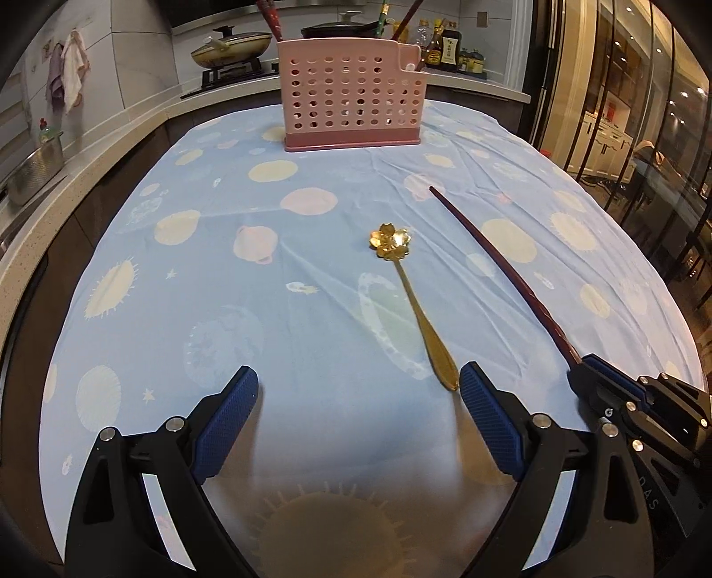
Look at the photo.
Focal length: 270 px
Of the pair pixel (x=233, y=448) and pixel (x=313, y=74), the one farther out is pixel (x=313, y=74).
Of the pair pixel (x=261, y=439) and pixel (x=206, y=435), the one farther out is pixel (x=261, y=439).
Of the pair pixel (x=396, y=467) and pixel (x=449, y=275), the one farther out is pixel (x=449, y=275).
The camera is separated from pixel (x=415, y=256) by 18 centimeters.
